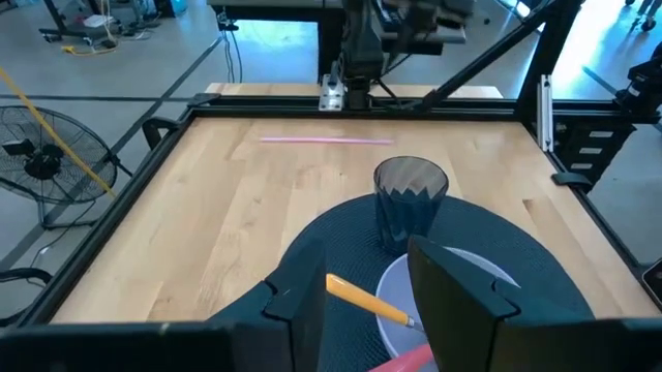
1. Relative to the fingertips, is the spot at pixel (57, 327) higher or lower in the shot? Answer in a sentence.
The spot at pixel (57, 327) is lower in the shot.
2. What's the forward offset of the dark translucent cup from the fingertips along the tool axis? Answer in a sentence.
Counting only the direction the gripper points, the dark translucent cup is ahead of the jaw tips by 32.8 centimetres.
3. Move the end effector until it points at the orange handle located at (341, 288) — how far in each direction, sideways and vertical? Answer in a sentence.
Depth aside, aligning with the orange handle located at (341, 288) needs a move of 0.4 centimetres to the left and 11.9 centimetres down.
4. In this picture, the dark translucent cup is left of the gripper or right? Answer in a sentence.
In this image, the dark translucent cup sits on the gripper's right.
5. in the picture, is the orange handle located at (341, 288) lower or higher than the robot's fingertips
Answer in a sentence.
The orange handle located at (341, 288) is lower in the picture.
